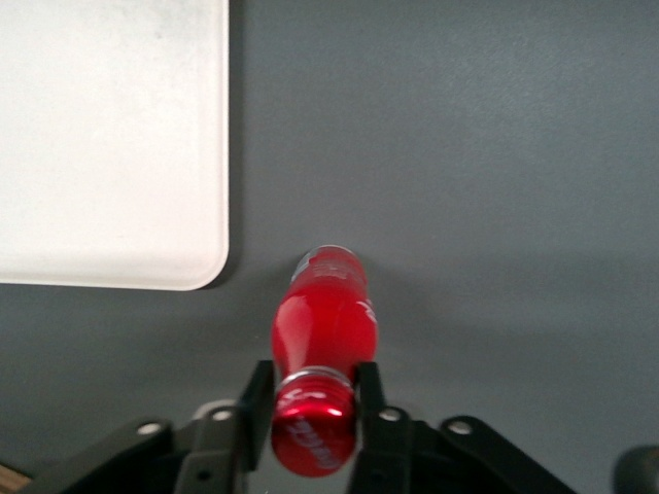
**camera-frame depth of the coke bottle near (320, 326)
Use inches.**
6.4 inches

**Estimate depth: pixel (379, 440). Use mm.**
96 millimetres

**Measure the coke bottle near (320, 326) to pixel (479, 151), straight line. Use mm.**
188 millimetres

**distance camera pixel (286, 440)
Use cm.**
12.2 centimetres

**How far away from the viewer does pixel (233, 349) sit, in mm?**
300 millimetres

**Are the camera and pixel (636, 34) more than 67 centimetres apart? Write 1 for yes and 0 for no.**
0

